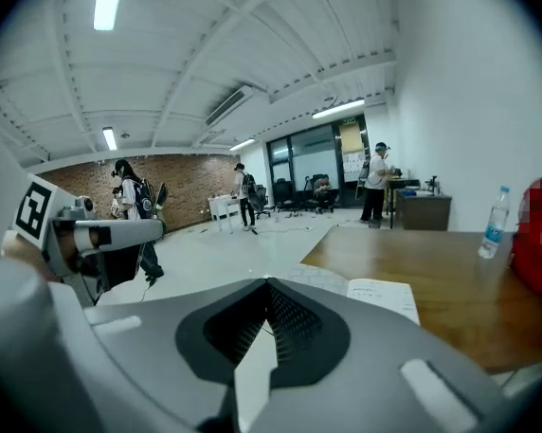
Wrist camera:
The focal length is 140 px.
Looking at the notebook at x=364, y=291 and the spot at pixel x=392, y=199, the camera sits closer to the notebook at x=364, y=291.
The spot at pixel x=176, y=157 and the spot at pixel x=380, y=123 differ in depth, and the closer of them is the spot at pixel x=380, y=123.
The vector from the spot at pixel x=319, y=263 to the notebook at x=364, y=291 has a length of 0.17 metres.
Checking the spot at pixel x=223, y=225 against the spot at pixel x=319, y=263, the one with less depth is the spot at pixel x=319, y=263.
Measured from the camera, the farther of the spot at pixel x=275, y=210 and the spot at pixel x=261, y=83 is the spot at pixel x=275, y=210.
